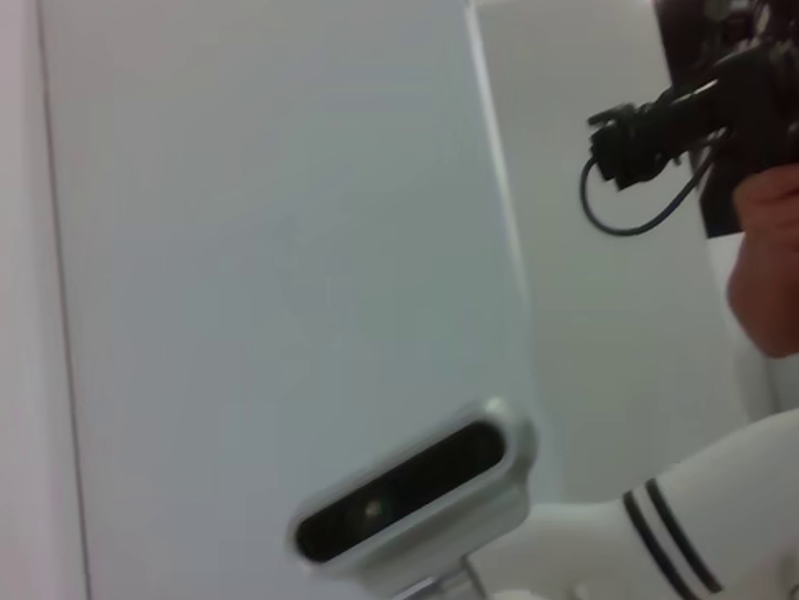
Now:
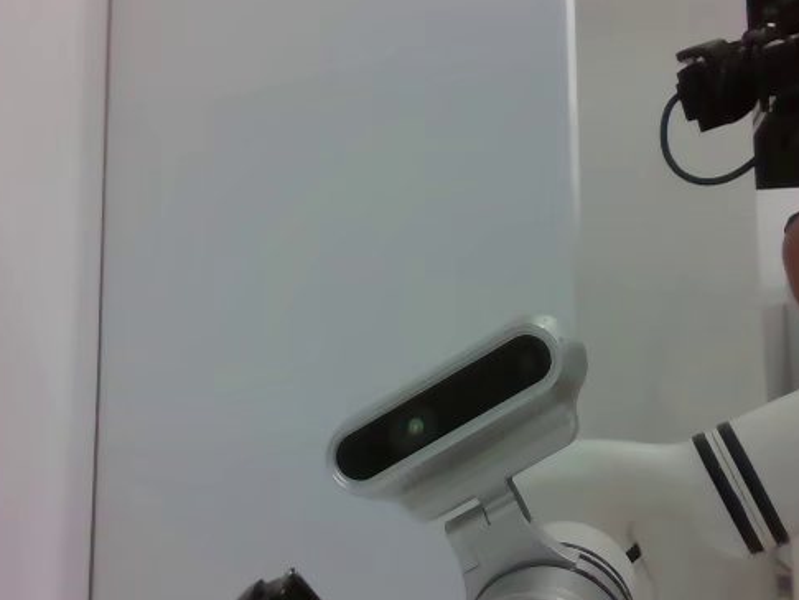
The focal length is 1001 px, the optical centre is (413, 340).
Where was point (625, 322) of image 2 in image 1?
[603, 388]
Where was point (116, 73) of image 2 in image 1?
[63, 236]
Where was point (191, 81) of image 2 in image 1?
[137, 233]
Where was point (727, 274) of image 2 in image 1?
[694, 327]
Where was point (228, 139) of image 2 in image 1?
[179, 283]
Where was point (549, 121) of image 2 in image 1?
[485, 221]
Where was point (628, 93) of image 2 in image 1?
[569, 168]
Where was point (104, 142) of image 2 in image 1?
[60, 303]
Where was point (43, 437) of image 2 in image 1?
out of view
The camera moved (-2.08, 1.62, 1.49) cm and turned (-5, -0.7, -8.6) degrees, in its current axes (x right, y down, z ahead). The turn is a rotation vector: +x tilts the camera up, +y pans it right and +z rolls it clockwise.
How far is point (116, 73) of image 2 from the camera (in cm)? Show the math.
Match in image 1: (63, 236)
Lens distortion: small
With the camera's turn undone = (63, 236) rotated by (5, 0.7, 8.6) degrees = (98, 96)
Parallax in y = 96 - 73 = 23 px
Pixels from centre = 96 - 340 = -244 px
Depth = (focal length × move down - pixels from centre × move ahead) / parallax = (1001 × 1.62 - (-244) × 1.49) / 23 = (1621.62 - (-363.56)) / 23 = 1985.18 / 23 = 86.3 cm
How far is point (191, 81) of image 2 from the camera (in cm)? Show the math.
Match in image 1: (137, 233)
Lens distortion: small
With the camera's turn undone = (137, 233) rotated by (5, 0.7, 8.6) degrees = (172, 104)
Parallax in y = 104 - 81 = 23 px
Pixels from centre = 104 - 340 = -236 px
Depth = (focal length × move down - pixels from centre × move ahead) / parallax = (1001 × 1.62 - (-236) × 1.49) / 23 = (1621.62 - (-351.64)) / 23 = 1973.26 / 23 = 85.8 cm
